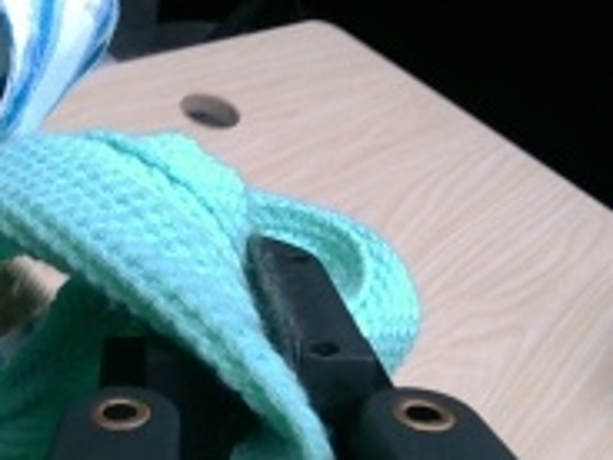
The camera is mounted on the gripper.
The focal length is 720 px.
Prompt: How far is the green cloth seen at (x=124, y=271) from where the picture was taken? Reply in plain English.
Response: Along the camera's viewing axis, the green cloth seen at (x=124, y=271) is 82 mm out.

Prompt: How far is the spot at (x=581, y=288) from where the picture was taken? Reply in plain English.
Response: Along the camera's viewing axis, the spot at (x=581, y=288) is 578 mm out.

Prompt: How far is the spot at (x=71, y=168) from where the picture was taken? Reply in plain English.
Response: Along the camera's viewing axis, the spot at (x=71, y=168) is 89 mm out.

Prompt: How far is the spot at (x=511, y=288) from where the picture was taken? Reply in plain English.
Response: Along the camera's viewing axis, the spot at (x=511, y=288) is 547 mm out.

